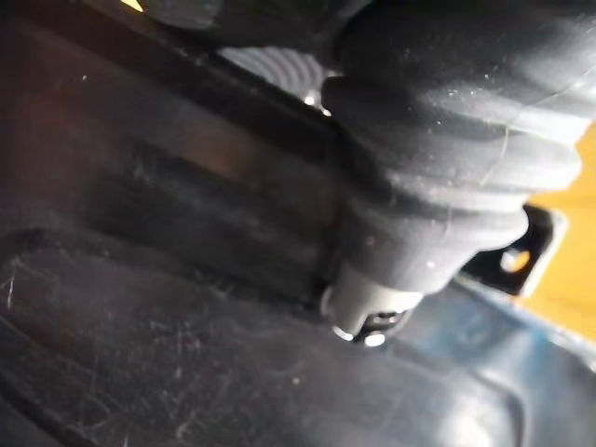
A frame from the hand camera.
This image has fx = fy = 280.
What's the distance between point (x=91, y=149) and point (x=452, y=135) in centimetres?
12
At what distance from the camera does point (x=533, y=405) appear in centimetres?
14
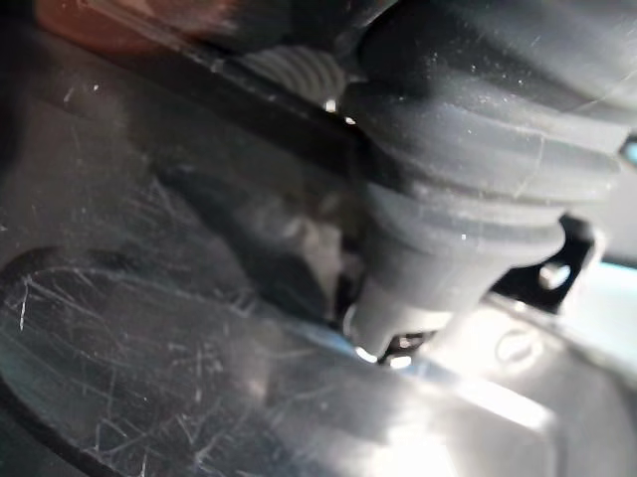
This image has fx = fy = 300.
What's the distance between point (x=122, y=170) and point (x=438, y=35) in centimetres?
13
At what distance from the camera does point (x=523, y=135) appear in centimetres?
7
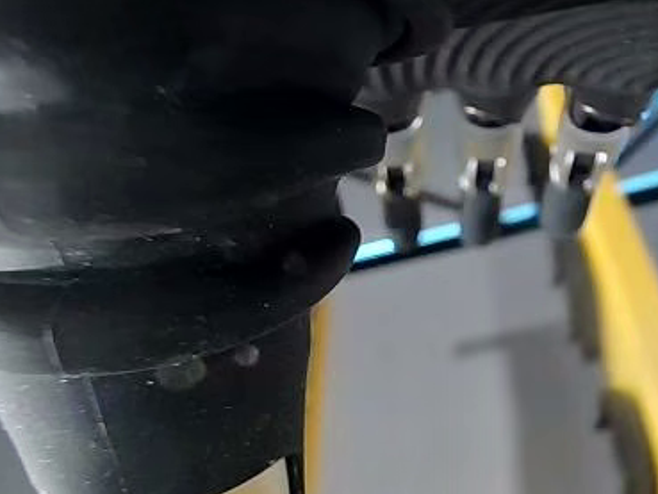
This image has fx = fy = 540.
What's the distance between point (x=616, y=47) and point (x=145, y=453) in centimetres?
10
At what distance from the camera does point (x=575, y=154) appear in centimetres?
16
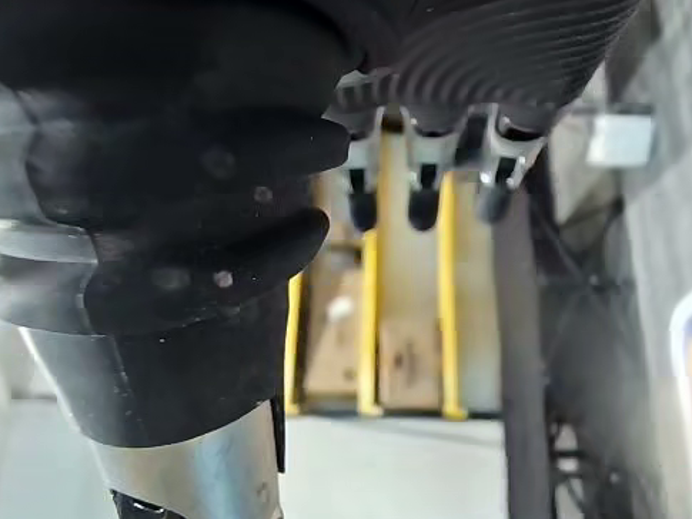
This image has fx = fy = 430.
What's the distance between point (x=649, y=261) and point (x=233, y=469) in centimetres?
132
At what distance from the camera does point (x=261, y=113) appear in centimetres?
6
